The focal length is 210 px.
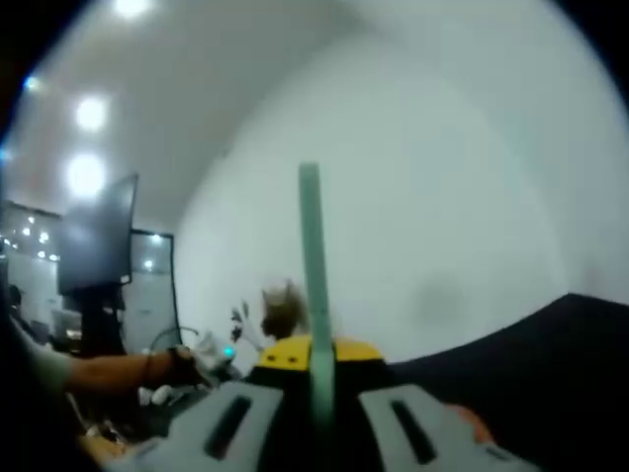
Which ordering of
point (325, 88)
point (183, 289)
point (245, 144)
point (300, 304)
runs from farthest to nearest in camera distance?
point (183, 289)
point (245, 144)
point (325, 88)
point (300, 304)

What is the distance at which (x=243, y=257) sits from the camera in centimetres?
108.7

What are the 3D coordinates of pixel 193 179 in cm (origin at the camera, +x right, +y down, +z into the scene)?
(-118.7, -54.7, 172.6)

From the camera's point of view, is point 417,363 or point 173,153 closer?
point 417,363

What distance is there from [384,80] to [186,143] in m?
1.513

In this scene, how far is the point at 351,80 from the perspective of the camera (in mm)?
771

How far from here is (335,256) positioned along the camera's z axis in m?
0.717

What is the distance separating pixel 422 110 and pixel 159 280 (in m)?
2.841

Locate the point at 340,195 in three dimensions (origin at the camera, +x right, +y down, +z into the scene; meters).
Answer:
(0.094, -0.147, 0.736)

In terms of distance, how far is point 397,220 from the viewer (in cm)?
59.3

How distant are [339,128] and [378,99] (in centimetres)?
20.7

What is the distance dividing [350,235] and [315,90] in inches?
32.03

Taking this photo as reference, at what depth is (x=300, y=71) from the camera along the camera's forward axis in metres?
1.045

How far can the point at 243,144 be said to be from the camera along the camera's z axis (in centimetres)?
129.7

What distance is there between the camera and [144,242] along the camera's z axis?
1.980m

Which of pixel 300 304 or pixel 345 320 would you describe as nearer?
pixel 345 320

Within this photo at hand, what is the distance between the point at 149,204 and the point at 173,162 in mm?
691

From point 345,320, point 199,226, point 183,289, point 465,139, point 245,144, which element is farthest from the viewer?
point 183,289

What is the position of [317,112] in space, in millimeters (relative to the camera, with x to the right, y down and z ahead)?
(11, -597, 875)

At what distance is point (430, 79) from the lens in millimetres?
528

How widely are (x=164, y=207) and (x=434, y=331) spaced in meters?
2.532

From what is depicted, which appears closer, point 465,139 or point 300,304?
point 465,139

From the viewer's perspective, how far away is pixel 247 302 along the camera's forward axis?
3.361ft
